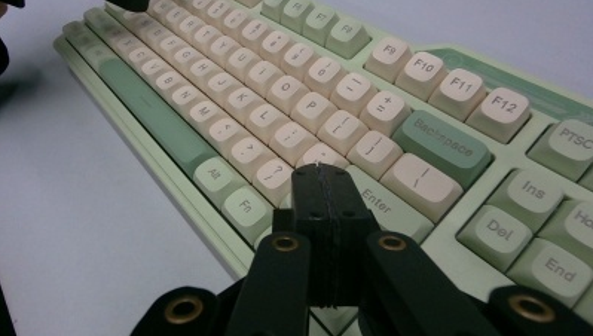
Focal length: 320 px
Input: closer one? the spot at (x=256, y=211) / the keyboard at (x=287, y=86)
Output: the spot at (x=256, y=211)
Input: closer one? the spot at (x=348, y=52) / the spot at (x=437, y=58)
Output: the spot at (x=437, y=58)
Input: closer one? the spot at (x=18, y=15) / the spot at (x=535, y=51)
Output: the spot at (x=535, y=51)
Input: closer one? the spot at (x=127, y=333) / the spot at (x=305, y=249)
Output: the spot at (x=305, y=249)
